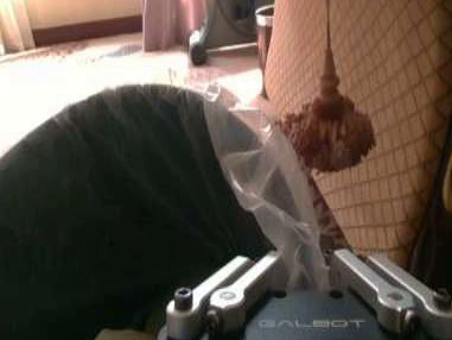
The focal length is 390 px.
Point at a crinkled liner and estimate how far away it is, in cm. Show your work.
Position in the image: (263, 172)
Edge pixels: (239, 203), (302, 169)
Size in pixels = sqrt((302 - 239)**2 + (203 - 169)**2) = 72 px
True size ~ 3.8 cm
Distance from the camera = focal length * true size / size in pixels = 390 * 3.8 / 72 = 20.6 cm
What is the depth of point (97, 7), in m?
2.714
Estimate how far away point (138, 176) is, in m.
0.211
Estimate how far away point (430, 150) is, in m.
0.513
